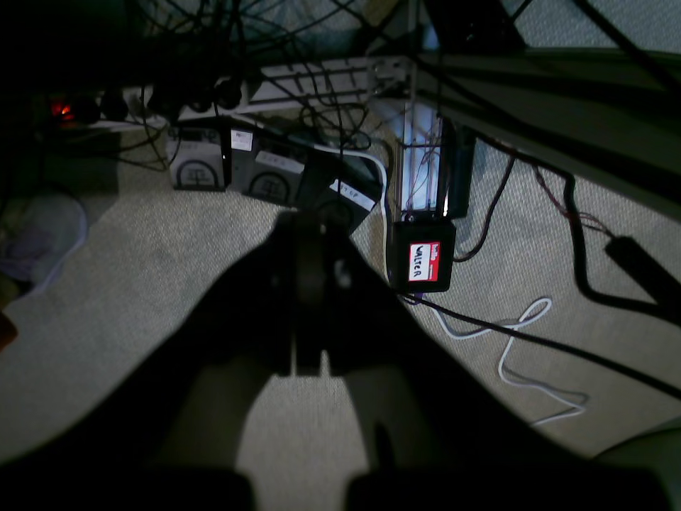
**The beige carpet at (141, 298) vs the surface at (650, 230): is the first one nearer the camera?**
Yes.

**What depth does the camera see the surface at (130, 323) at?**
Close to 31.6 inches.

**Is the surface at (234, 201) more distant from the camera than 57 inches?**
No.

**Estimate, in the real 3D scene, the distance from the surface at (130, 323) to the beige carpet at (141, 298).**
approx 3.0 inches

**Of the surface at (474, 291) and the surface at (274, 194), which sits deeper in the scene?**
The surface at (474, 291) sits farther back.

**Give the 3D distance separating the surface at (17, 223) and the surface at (274, 194).**
18.1 inches or so.

